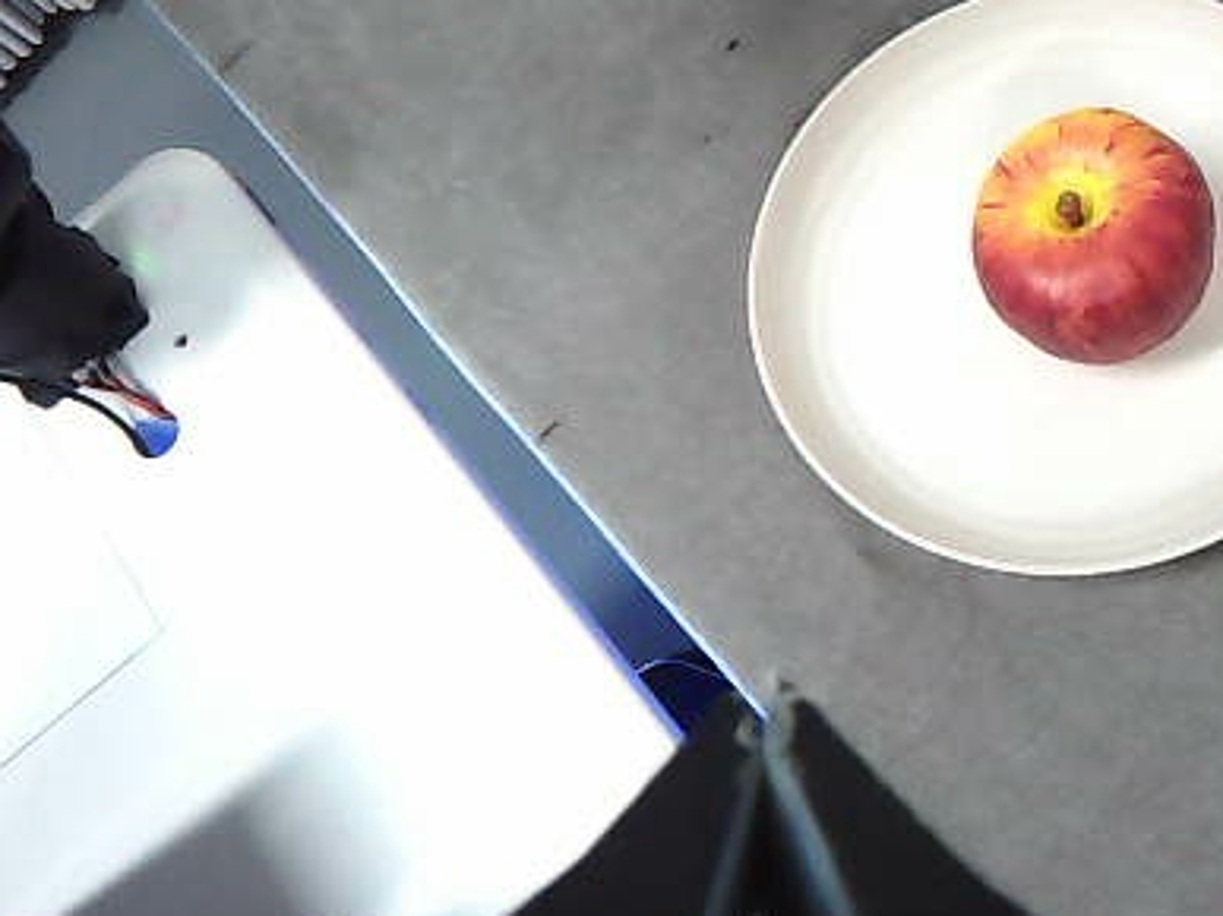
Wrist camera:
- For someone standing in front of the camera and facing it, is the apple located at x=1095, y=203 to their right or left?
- Left.
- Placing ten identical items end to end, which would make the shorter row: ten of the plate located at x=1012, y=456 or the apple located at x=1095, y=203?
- The apple.
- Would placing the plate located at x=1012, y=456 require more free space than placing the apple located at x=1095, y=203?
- Yes.
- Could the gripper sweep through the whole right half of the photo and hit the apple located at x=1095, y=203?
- Yes.
